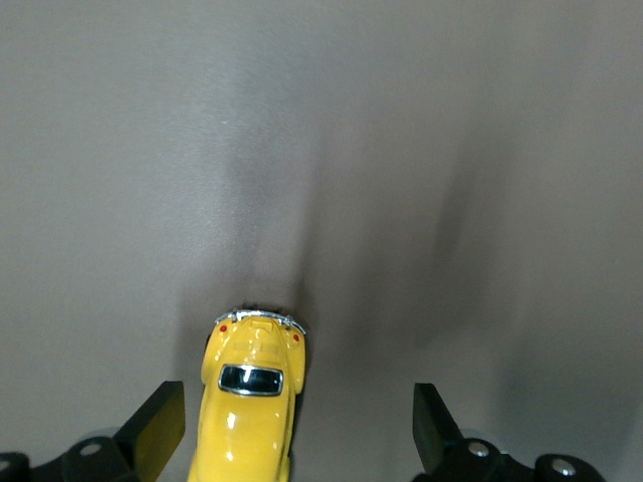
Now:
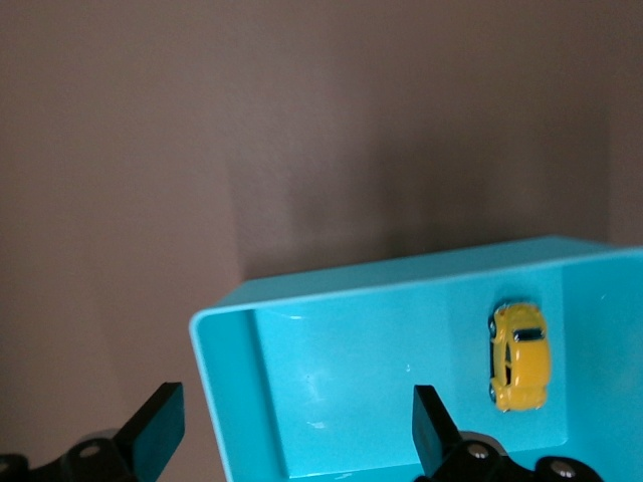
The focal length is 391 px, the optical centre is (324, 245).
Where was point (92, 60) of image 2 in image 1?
out of view
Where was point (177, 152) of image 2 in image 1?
out of view
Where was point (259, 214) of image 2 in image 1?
[33, 411]
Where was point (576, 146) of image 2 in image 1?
[578, 435]
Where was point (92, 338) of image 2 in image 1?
out of view
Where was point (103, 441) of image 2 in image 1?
on the gripper
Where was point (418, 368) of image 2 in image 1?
out of view
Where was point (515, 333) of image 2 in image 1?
out of view
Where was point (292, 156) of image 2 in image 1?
[121, 332]
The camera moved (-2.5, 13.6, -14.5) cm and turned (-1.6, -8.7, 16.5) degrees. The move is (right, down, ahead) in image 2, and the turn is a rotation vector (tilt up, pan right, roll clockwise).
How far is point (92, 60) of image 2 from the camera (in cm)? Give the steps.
In image 1: out of view, so can't triangulate
Depth by eye ~ 33.2 cm
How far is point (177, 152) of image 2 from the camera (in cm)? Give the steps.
In image 1: out of view, so can't triangulate
Depth by eye ~ 34.5 cm
